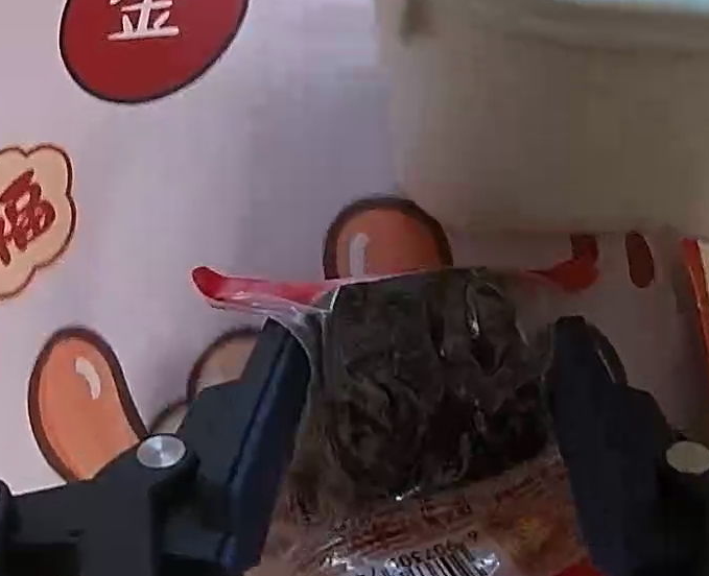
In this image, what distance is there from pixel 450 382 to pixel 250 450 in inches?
1.58

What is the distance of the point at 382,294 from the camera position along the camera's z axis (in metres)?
0.113

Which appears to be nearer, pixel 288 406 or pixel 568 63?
pixel 568 63

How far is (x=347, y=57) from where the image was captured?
6.04 inches

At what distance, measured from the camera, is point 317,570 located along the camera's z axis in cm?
11.1

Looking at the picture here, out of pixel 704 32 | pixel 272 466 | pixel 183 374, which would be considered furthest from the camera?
pixel 183 374

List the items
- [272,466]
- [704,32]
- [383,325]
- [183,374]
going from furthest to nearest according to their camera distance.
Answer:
[183,374] > [383,325] > [272,466] > [704,32]

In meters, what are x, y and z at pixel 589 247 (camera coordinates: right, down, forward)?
(0.053, -0.008, 0.139)

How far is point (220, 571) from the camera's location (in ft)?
0.236

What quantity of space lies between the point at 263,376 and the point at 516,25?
6.5cm

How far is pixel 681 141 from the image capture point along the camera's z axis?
86 millimetres

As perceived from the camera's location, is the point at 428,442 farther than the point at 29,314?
No

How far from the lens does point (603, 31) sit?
0.183 feet

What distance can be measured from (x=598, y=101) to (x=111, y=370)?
11.3cm

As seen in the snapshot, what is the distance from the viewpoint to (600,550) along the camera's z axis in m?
0.074

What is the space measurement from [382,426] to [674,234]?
3.17 inches

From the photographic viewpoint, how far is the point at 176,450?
82 millimetres

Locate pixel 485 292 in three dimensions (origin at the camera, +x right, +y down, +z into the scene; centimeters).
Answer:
(2.4, 0.1, 11.5)

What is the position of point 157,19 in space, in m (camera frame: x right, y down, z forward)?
(-0.055, -0.071, 0.158)

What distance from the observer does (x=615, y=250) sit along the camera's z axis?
138mm

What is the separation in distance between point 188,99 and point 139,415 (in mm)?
77

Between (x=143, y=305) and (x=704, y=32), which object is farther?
(x=143, y=305)

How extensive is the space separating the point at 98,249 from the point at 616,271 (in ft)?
0.391
